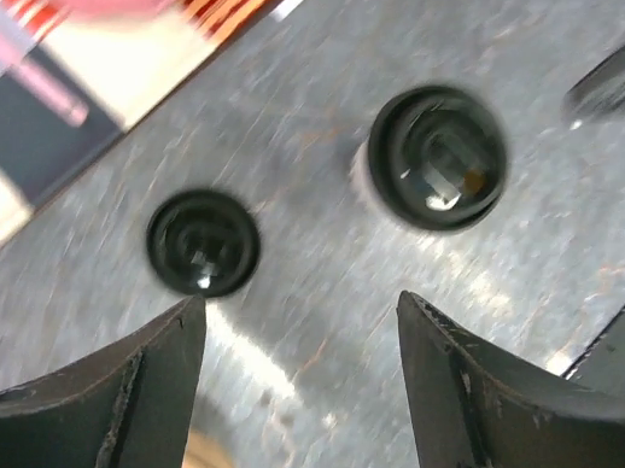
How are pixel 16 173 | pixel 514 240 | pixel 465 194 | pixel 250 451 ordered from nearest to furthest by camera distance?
1. pixel 465 194
2. pixel 16 173
3. pixel 250 451
4. pixel 514 240

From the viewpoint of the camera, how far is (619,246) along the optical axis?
1.394 ft

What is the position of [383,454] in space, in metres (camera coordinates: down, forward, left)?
(0.187, 0.397, -0.060)

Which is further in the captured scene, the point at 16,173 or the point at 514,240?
the point at 514,240

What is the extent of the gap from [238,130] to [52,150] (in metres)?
0.14

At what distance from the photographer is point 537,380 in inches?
3.13

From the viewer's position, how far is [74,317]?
357mm

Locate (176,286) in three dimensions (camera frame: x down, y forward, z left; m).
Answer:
(0.040, 0.355, 0.103)

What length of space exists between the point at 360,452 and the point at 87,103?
0.35 meters

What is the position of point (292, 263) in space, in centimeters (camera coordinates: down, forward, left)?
(2.4, 38.1, 1.6)

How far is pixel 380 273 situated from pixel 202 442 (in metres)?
0.19

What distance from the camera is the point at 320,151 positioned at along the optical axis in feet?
1.25

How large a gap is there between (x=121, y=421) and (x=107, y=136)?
31.6cm

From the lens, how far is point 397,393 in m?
0.40

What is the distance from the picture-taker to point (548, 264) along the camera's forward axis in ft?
1.36

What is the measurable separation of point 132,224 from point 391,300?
0.709ft

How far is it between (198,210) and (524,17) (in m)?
0.32

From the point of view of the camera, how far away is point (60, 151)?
347 millimetres

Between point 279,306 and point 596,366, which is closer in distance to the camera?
point 279,306

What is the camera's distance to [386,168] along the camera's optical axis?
26.7 cm

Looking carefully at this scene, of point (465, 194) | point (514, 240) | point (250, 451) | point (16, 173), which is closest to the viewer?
point (465, 194)

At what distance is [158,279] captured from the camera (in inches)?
14.13
